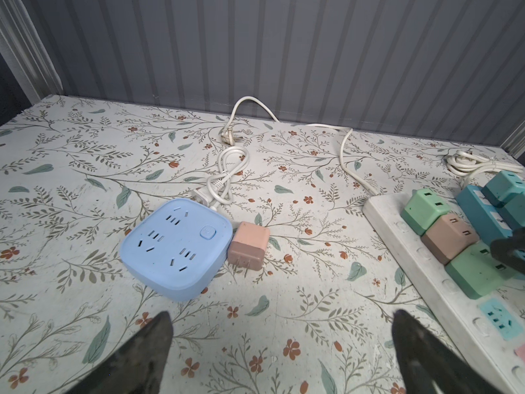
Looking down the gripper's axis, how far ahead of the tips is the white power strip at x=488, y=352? Approx. 6.5 cm
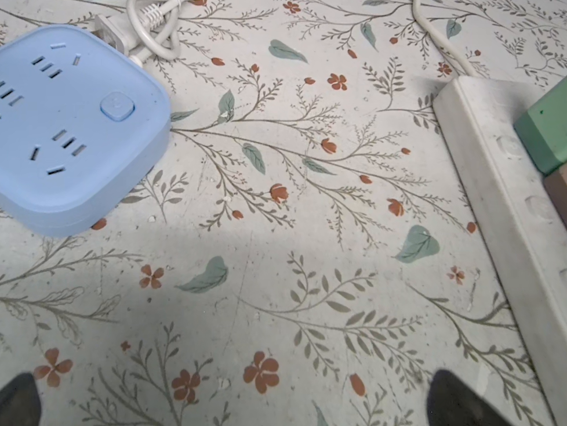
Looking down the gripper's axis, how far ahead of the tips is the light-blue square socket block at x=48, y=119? Approx. 12.5 cm
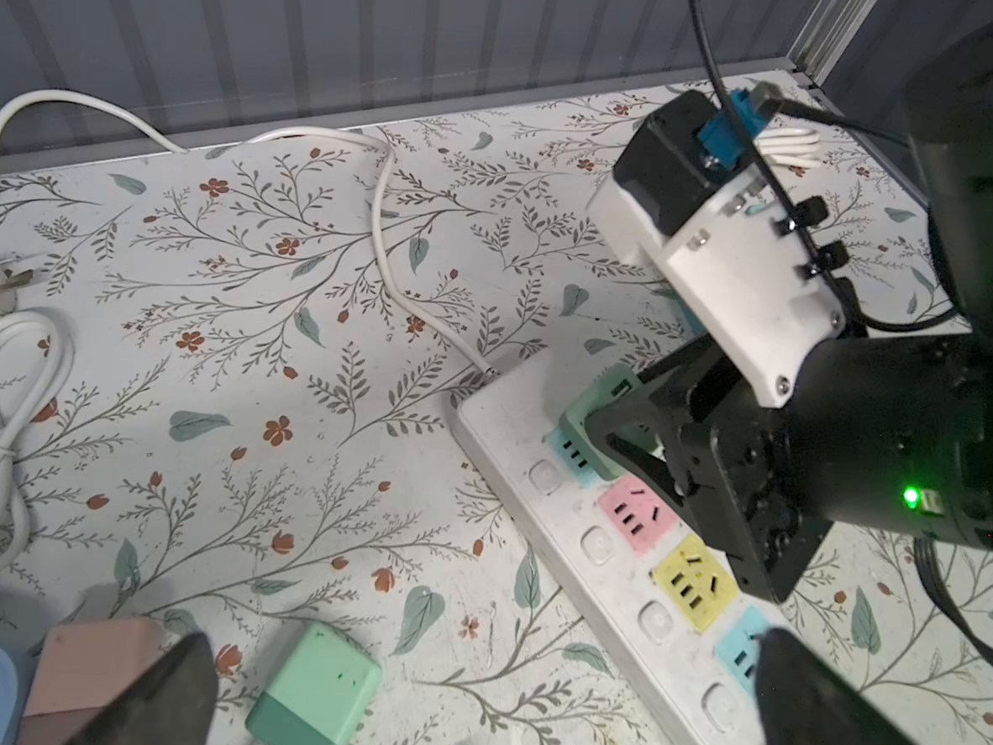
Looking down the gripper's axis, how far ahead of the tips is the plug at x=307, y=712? Approx. 8.7 cm
